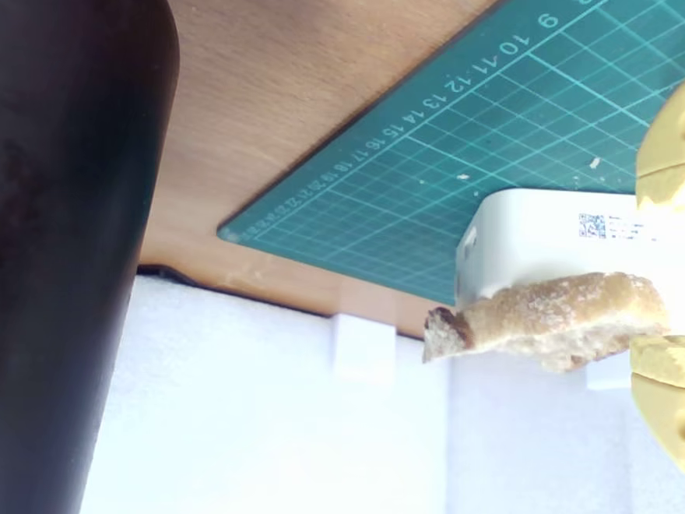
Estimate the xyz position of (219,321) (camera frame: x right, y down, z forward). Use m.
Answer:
(-0.119, 0.062, 0.555)

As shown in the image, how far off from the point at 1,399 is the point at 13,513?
23 mm

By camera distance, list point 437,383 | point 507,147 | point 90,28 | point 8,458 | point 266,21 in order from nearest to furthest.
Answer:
point 8,458, point 90,28, point 266,21, point 507,147, point 437,383

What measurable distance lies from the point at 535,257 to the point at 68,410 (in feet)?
0.812

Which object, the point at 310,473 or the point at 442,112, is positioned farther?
the point at 310,473

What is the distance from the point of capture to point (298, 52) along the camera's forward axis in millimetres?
246

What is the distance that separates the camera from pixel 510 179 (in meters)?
0.324

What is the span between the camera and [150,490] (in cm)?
47.2

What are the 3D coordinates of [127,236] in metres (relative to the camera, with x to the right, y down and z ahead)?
(-0.056, -0.005, 0.151)

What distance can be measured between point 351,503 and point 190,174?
37.7 centimetres

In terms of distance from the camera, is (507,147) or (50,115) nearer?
(50,115)

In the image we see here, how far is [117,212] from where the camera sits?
0.480ft

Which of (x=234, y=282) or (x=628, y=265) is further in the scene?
(x=234, y=282)

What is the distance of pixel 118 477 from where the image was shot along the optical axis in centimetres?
46.4

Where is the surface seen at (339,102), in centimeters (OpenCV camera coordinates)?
(-0.1, -7.2, 27.5)

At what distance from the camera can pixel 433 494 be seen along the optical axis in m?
0.631

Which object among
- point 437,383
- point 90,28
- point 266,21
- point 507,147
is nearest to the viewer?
point 90,28

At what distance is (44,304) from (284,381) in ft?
1.507

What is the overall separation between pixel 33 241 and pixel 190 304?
43.1 centimetres

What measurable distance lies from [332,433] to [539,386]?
214mm

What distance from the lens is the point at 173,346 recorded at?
524mm

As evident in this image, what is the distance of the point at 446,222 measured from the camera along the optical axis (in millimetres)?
380

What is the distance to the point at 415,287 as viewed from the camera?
0.508m
